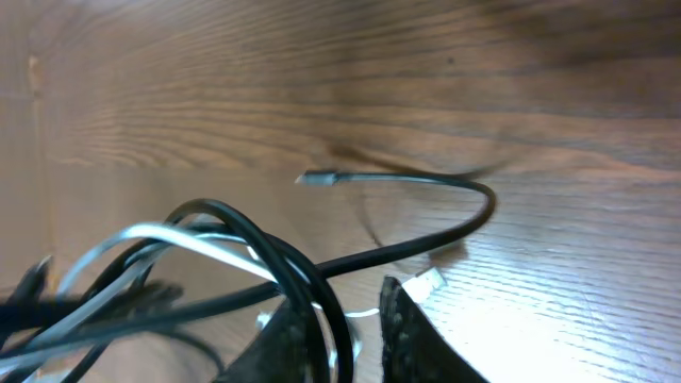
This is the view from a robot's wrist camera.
Please report the distance between the lens and point (314, 156). Give it in cm.
25.9 cm.
Say which is more distant from the camera: point (182, 262) or point (62, 179).
Point (62, 179).
Would point (397, 221) be farther from the viewpoint than point (201, 17)?
Nope.
Between point (354, 310) and point (550, 199), which is nearer the lens?
Point (550, 199).
If you measured straight from point (397, 221) to point (550, 199) with a ruler, what would you get in cm?
8.6 cm.
